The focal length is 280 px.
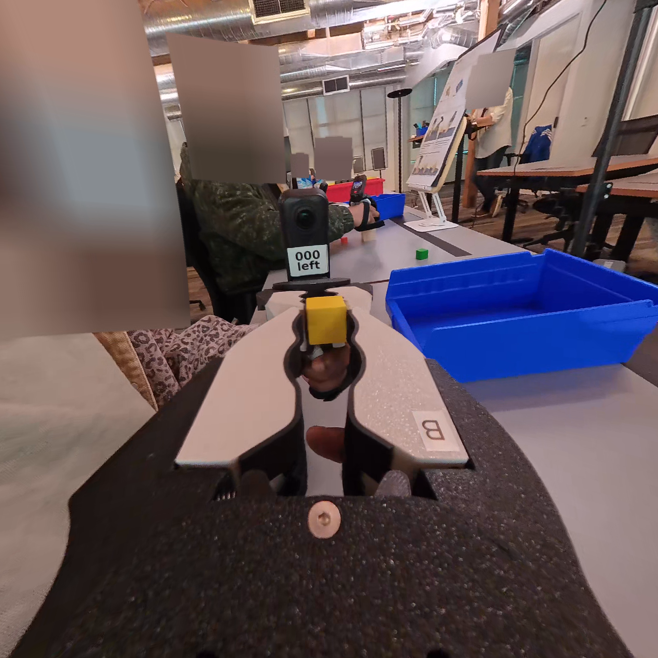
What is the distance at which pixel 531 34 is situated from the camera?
427.1 cm

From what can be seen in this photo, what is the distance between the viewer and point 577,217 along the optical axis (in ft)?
6.620

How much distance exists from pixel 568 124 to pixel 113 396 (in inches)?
256.11

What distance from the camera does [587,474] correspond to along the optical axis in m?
0.260

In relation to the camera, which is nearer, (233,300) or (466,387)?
(466,387)

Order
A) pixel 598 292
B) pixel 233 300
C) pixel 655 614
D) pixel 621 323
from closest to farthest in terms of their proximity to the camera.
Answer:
pixel 655 614
pixel 621 323
pixel 598 292
pixel 233 300

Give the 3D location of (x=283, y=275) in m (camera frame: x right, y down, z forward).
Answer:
(-0.149, -0.178, 0.910)

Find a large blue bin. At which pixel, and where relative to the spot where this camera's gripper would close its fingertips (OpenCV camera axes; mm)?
[534, 342], offset (253, 25, 194)

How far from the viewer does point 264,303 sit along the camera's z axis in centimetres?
19.2

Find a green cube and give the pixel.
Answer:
(422,254)

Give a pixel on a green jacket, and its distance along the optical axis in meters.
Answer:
(242, 227), 0.839 meters

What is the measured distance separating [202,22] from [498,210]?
14.713 feet

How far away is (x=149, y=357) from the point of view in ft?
1.052

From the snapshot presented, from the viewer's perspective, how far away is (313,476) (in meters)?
0.296

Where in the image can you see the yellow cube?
(326, 326)

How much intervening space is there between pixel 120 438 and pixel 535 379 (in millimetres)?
474

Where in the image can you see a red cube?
(343, 241)

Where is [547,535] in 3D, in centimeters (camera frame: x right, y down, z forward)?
(4.1, 3.9, 5.2)

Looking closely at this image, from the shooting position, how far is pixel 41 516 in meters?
0.170

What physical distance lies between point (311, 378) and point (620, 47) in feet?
21.684

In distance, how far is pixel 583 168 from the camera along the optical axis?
1.783 meters

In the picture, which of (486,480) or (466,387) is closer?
(486,480)
